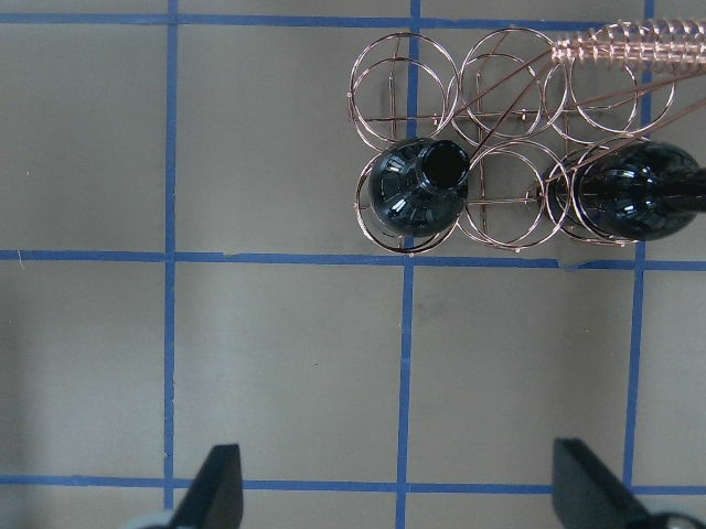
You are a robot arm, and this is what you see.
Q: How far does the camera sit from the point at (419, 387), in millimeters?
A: 525 millimeters
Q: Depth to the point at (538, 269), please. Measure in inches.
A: 20.4 inches
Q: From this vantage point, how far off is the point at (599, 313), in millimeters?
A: 521 millimeters
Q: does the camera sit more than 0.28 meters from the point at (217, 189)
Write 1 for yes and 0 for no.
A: 1
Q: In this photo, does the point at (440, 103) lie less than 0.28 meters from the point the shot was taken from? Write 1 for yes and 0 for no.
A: 0
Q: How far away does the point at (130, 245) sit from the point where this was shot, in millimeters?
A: 517 millimeters
